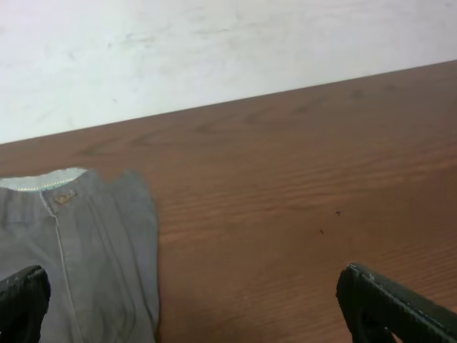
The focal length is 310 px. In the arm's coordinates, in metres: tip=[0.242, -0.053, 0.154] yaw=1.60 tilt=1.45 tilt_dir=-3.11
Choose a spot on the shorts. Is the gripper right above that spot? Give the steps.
Shorts: pixel (11, 249)
Going straight down, the gripper lands: below the picture
Gap right in the picture ≈ -0.175 m
Gap up in the picture ≈ 0.136 m
Picture right, in the arm's axes = (cos(yaw), sin(yaw)) = (cos(1.60), sin(1.60)) = (-0.029, 1.000)
Picture up, in the arm's axes = (-sin(yaw), cos(yaw)) = (-1.000, -0.029)
Move = gap right × picture right + gap up × picture up = -0.175 × (-0.029, 1.000) + 0.136 × (-1.000, -0.029) = (-0.131, -0.179) m
New position = tip + move = (0.242, -0.053) + (-0.131, -0.179) = (0.111, -0.232) m
Distance to move = √((-0.131)² + (-0.179)²) = 0.222 m
Lined up (within 0.02 m)? 0.222 ≥ 0.02, so no
